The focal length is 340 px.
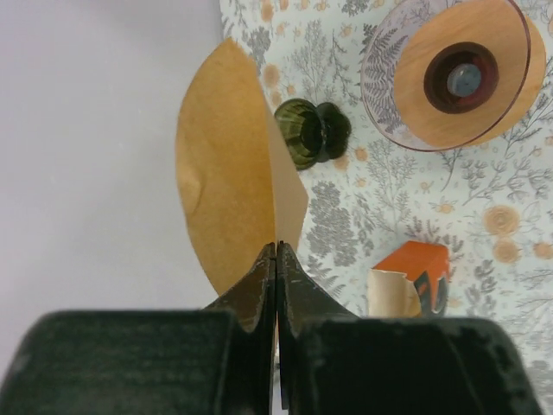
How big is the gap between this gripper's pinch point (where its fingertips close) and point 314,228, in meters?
0.476

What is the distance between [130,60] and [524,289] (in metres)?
0.661

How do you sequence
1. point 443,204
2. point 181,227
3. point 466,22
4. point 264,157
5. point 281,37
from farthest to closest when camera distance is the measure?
point 181,227, point 281,37, point 443,204, point 466,22, point 264,157

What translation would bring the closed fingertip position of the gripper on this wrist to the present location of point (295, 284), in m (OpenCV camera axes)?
(0.006, 0.002, -0.053)

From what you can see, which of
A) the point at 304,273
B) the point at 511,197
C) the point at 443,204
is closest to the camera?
the point at 304,273

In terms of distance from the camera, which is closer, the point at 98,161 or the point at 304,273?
the point at 304,273

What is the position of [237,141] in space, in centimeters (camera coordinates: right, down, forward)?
(-2.0, -3.0, 14.9)

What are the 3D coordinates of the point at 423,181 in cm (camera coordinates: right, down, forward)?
(19.9, -3.8, 47.4)

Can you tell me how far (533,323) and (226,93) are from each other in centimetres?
47.7

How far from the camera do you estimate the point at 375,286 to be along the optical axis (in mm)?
412

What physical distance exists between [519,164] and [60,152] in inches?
23.81

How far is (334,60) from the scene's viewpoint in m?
0.524

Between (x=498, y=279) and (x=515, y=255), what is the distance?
0.040 metres

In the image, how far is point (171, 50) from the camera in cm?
59.9

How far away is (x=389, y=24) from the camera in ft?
1.502

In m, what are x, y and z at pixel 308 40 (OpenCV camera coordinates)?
(0.044, -0.273, 0.546)

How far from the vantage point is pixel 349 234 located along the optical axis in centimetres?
57.4

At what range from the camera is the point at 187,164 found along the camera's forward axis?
15.5cm

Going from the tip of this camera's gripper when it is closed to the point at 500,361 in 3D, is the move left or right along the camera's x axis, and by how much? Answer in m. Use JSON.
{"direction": "right", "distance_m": 0.022}

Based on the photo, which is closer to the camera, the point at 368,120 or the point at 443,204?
the point at 443,204

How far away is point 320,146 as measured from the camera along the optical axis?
0.550 m

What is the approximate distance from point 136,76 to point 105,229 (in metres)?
0.256

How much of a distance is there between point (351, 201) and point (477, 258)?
0.655ft

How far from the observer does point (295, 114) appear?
0.527 m

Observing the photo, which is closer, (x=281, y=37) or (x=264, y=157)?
(x=264, y=157)

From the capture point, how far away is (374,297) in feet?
1.367

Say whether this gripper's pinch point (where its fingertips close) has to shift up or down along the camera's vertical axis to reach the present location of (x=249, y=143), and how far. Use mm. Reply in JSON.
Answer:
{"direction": "up", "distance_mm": 48}
